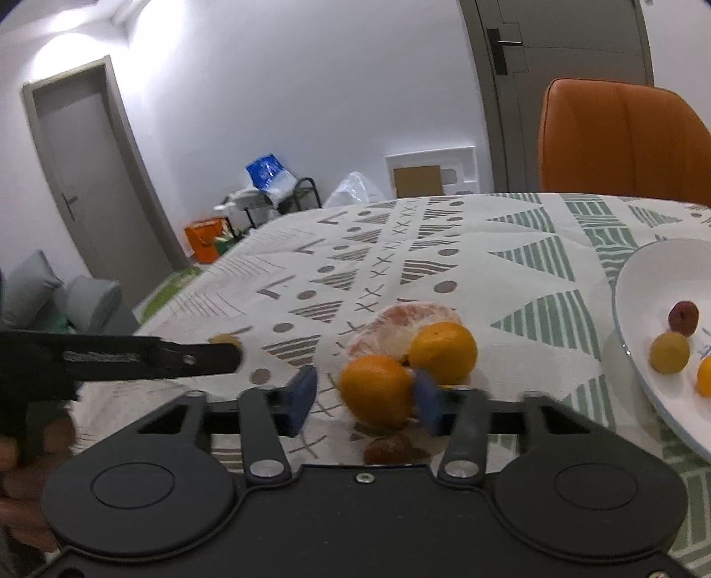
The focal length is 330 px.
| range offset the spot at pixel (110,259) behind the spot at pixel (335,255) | 158 centimetres |
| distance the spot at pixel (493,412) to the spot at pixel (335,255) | 29 centimetres |
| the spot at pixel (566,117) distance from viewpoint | 46 centimetres |
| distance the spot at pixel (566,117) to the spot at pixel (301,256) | 53 centimetres |
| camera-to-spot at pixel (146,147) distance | 203 centimetres |
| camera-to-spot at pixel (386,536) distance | 4 centimetres |
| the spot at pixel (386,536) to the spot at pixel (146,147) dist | 290 centimetres |
